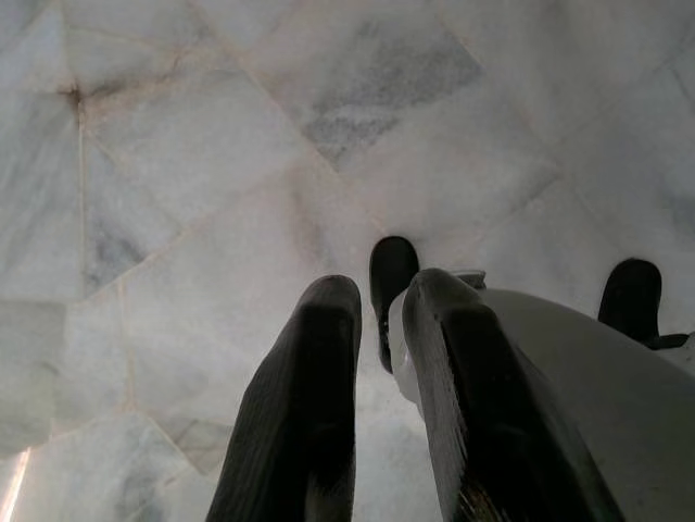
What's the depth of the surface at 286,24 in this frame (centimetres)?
Somewhere near 64.7 cm.

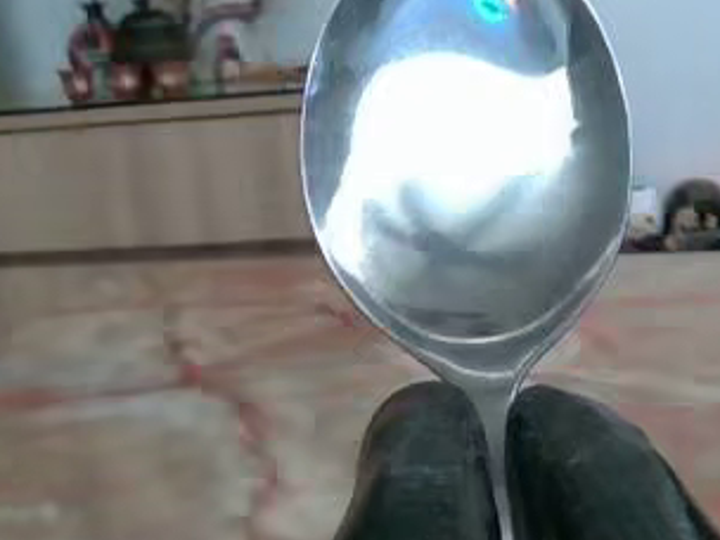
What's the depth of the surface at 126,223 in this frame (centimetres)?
Somewhere near 117.1 cm.

